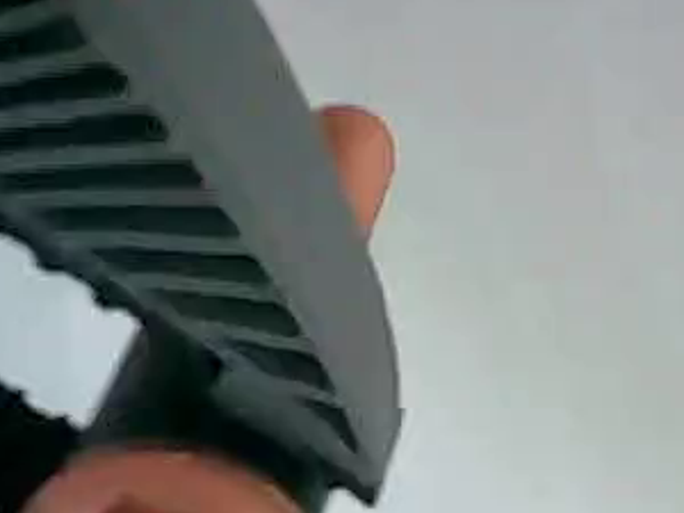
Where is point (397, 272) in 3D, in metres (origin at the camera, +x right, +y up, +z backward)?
(0.013, -0.004, -0.236)

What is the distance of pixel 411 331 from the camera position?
23.4cm

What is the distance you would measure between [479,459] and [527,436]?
0.49 inches

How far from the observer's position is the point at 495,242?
24.0 centimetres

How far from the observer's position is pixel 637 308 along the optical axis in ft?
0.79

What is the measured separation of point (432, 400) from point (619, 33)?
3.91 inches

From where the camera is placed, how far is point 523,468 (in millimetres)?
232

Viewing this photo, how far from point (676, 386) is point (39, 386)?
0.471 feet

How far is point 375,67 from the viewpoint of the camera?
0.790 feet

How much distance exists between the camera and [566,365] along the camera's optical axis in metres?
0.24

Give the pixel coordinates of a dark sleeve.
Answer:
(158,400)

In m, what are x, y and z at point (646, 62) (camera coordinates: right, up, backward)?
(0.073, 0.047, -0.250)

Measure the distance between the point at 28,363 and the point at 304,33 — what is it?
0.10 m

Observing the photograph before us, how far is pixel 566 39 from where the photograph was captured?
24.8 cm

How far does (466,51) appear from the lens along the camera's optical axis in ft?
0.80
